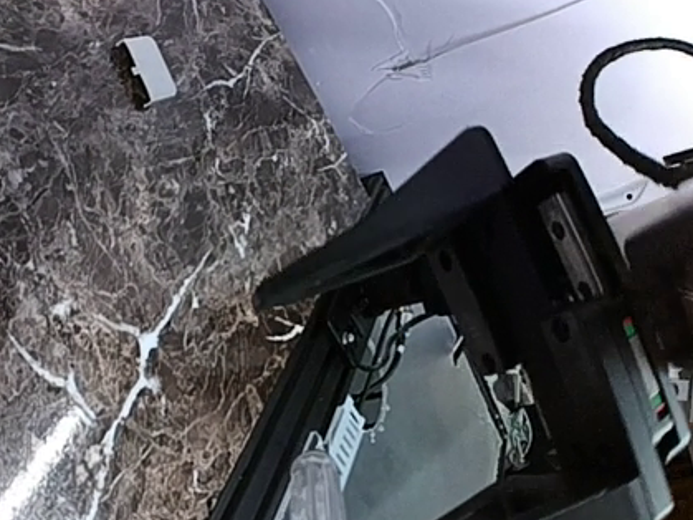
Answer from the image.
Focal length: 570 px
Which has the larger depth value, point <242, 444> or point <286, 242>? point <286, 242>
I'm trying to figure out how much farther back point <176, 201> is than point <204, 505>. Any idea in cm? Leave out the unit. 5.8
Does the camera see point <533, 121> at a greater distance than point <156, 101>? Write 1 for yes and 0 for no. 1
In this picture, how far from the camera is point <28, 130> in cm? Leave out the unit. 29.8
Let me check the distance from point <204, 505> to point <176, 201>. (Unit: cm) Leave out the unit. 21.7
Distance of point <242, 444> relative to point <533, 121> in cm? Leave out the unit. 52.9
